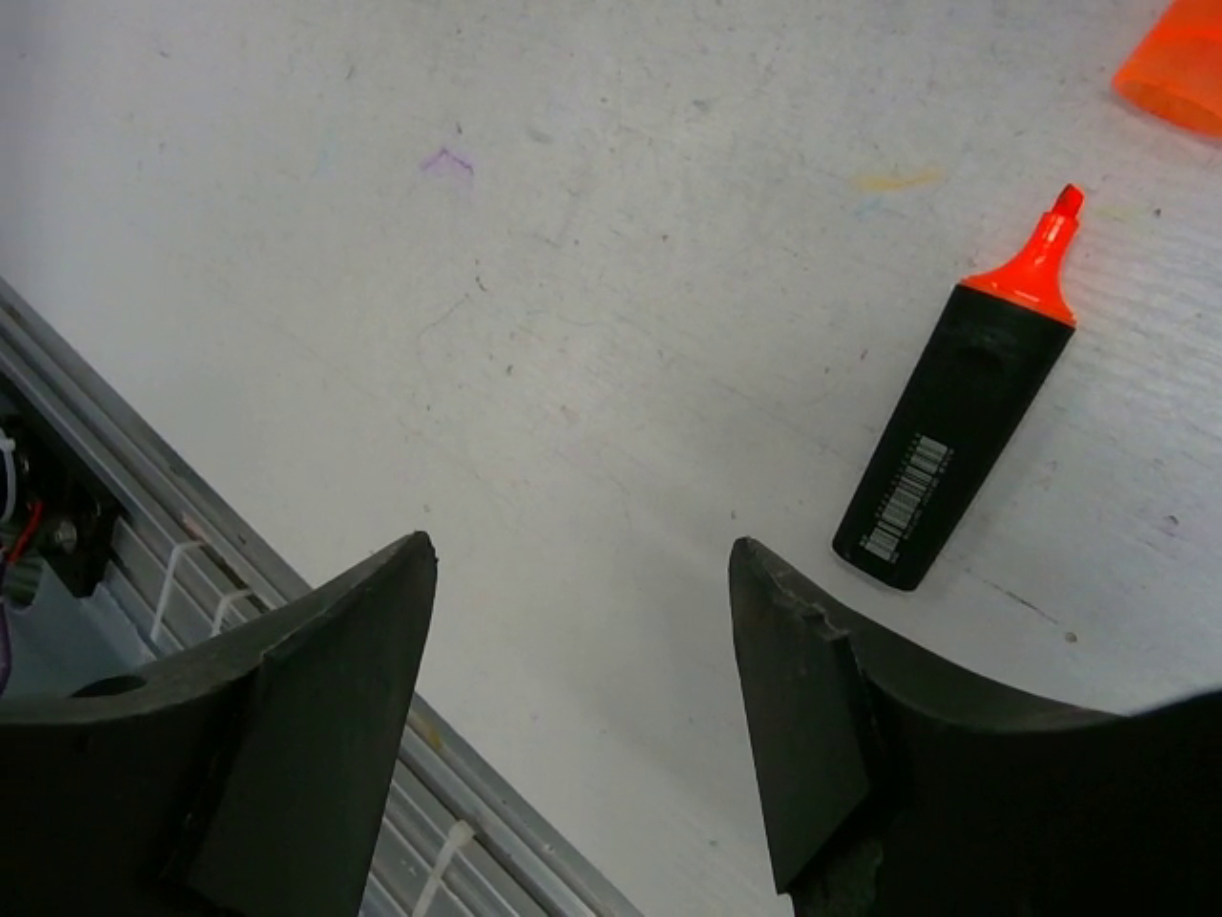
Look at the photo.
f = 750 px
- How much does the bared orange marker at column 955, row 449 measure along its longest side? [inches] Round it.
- ~4 inches
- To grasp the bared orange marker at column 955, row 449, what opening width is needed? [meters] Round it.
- ~0.03 meters
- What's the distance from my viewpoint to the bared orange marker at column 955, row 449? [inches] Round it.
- ~7 inches
